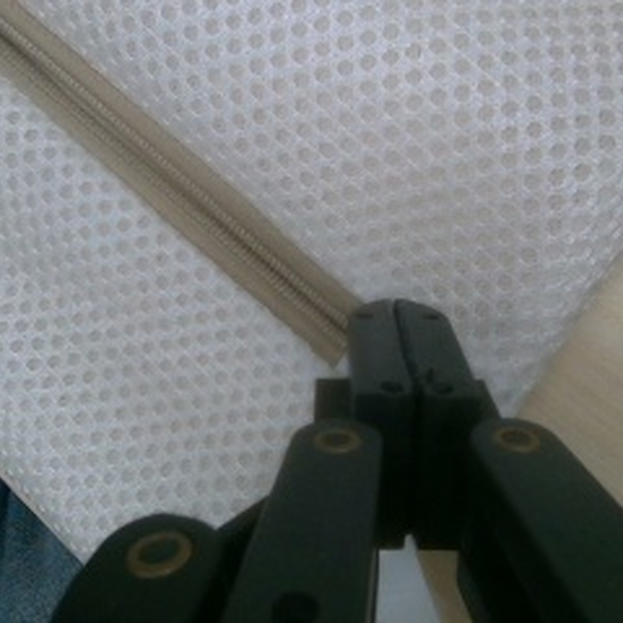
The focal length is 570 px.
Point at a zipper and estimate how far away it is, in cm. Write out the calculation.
Location: (154, 167)
Opposite edges: (128, 182), (169, 135)
Size in pixels = sqrt((169 - 128)**2 + (182 - 135)**2) = 62 px
Actual size ~ 1.3 cm
Distance from the camera = focal length * actual size / size in pixels = 570 * 1.3 / 62 = 12.0 cm
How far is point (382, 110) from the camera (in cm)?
11.0
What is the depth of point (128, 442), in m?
0.10
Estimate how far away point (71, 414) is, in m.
0.11
